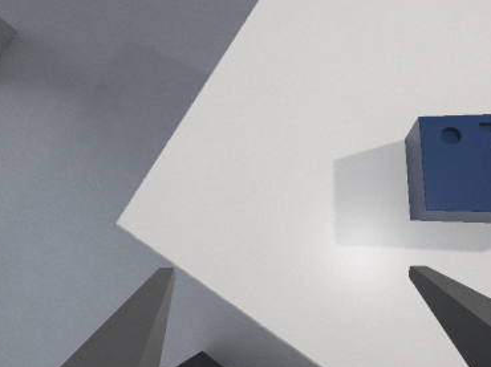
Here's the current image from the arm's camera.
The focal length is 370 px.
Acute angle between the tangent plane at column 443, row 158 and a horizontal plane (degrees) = 0
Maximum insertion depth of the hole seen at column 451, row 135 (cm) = 0.8
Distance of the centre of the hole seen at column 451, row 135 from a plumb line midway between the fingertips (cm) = 14.3
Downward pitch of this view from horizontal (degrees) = 72
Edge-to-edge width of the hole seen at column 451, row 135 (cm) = 1.3
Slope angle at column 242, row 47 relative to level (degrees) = 0
